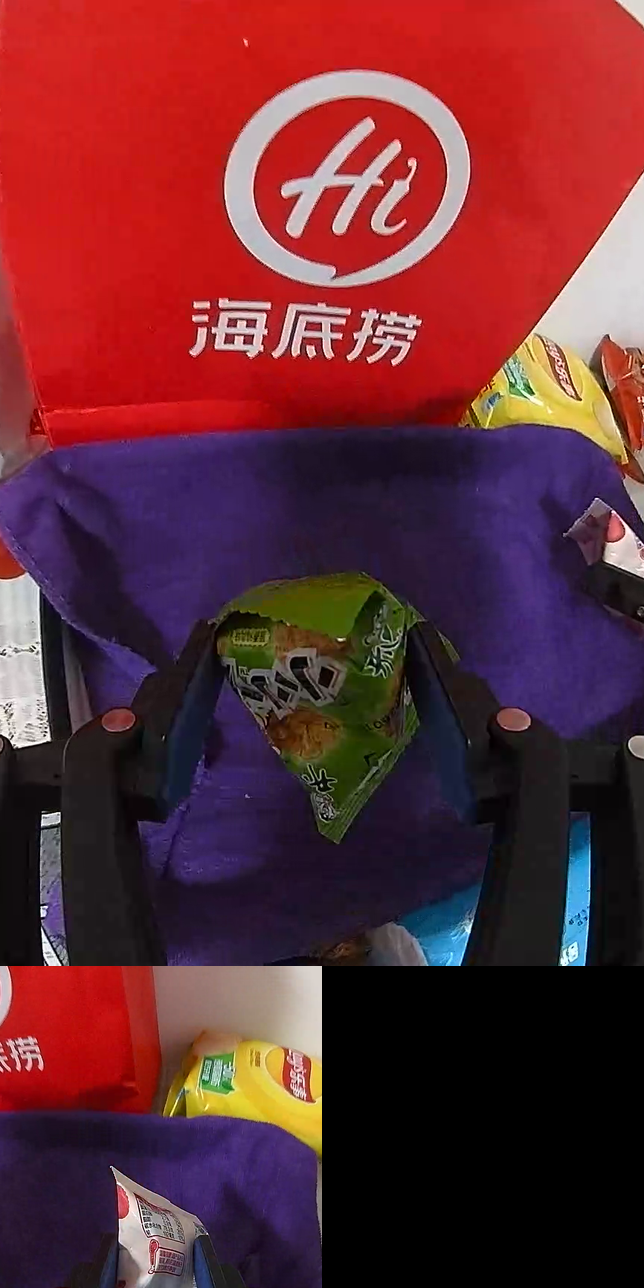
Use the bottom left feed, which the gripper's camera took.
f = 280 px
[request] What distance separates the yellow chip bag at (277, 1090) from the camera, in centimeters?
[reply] 21 centimeters.
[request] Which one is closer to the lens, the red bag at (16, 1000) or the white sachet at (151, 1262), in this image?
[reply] The closer one is the white sachet.
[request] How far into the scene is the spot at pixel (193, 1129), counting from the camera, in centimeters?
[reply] 20 centimeters from the camera.
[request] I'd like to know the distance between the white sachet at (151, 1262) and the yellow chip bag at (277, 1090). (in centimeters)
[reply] Just about 17 centimeters.
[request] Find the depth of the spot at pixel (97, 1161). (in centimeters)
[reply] It's roughly 21 centimeters from the lens.
